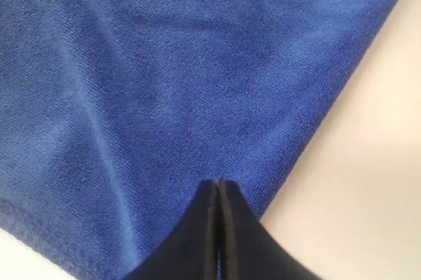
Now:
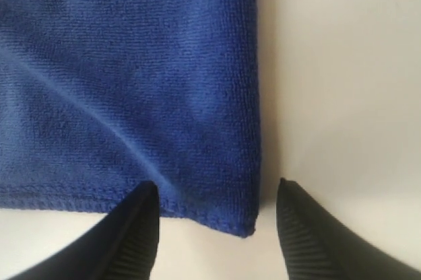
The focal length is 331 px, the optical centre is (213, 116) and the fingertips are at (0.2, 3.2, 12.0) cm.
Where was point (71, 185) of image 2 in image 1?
[49, 227]
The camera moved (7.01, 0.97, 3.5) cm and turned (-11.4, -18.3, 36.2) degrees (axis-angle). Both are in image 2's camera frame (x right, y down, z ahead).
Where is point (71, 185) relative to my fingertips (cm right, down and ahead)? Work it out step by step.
Same point in image 1: (49, 227)
Lens distortion: small
Without the rotation = (49, 227) rotated by (11.4, 18.3, -36.2) degrees = (230, 191)
Parallax in x = 230 - 71 = 159 px
Pixels from centre = 230 - 213 = 17 px
Depth = (focal length * move right - pixels from centre * move ahead) / parallax = (331 * 7.01 - 17 * 3.5) / 159 = (2320.31 - 59.5) / 159 = 2260.81 / 159 = 14.2 cm
Right of the camera = (x - centre x) * depth / focal length = (71 - 213) * 14.2 / 331 = -6.1 cm
Down from the camera = (y - centre y) * depth / focal length = (185 - 116) * 14.2 / 331 = 3.0 cm
From the fingertips = (right, down, depth) - fingertips = (-6.1, 3.0, 14.2) - (0.2, 3.2, 12.0) = (-6.3, -0.2, 2.2) cm
Between the fingers? no
